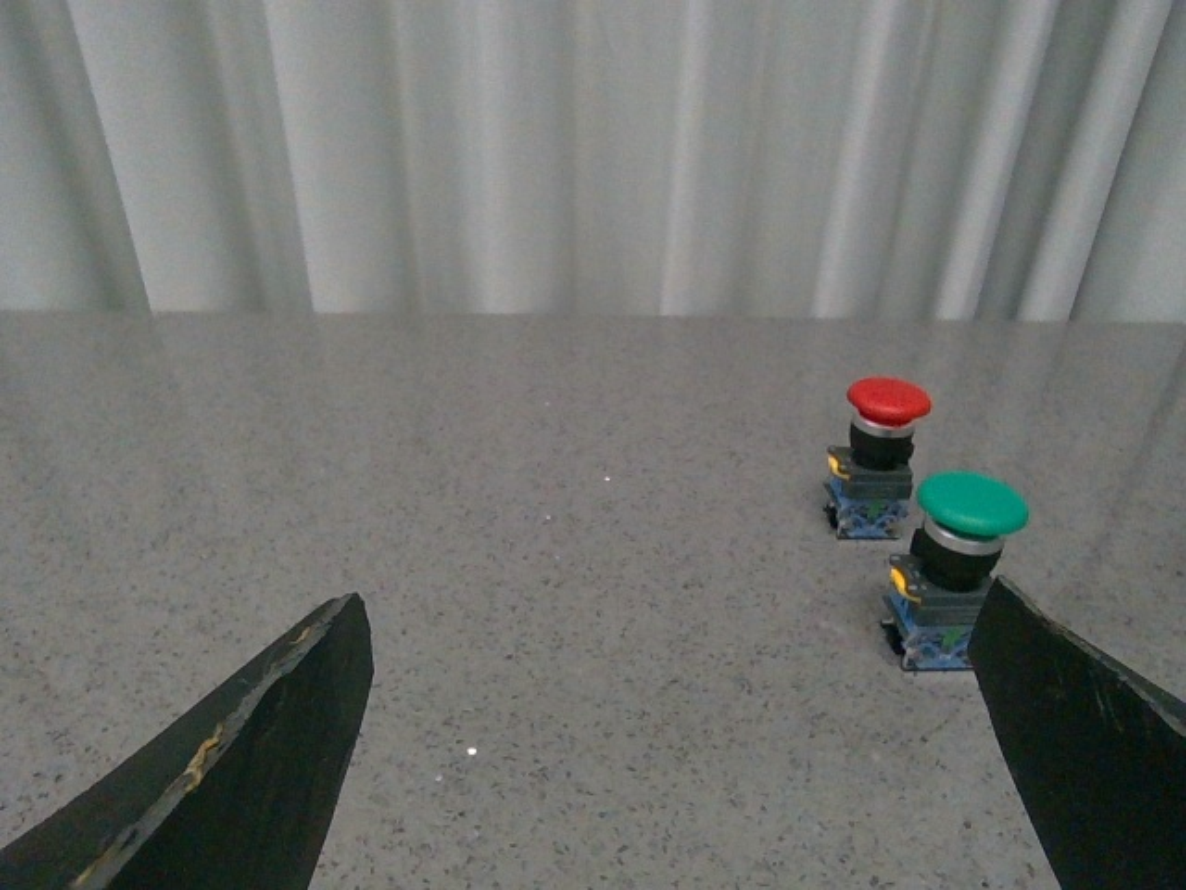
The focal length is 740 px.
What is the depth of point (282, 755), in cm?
7.7
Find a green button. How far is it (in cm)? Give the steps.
Pixel: (973, 505)
Opposite edges: (920, 504), (1025, 504)
Apparent span = 1025 - 920 = 105 px
Real span ~ 3.7 cm
Depth = focal length * real span / apparent span = 740 * 3.7 / 105 = 26.1 cm
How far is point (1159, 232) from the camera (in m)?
0.642
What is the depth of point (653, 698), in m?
0.284
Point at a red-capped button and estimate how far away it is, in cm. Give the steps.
Pixel: (886, 399)
Opposite edges: (849, 399), (930, 405)
Apparent span = sqrt((930 - 849)**2 + (405 - 399)**2) = 81 px
Real span ~ 3.6 cm
Depth = focal length * real span / apparent span = 740 * 3.6 / 81 = 32.9 cm
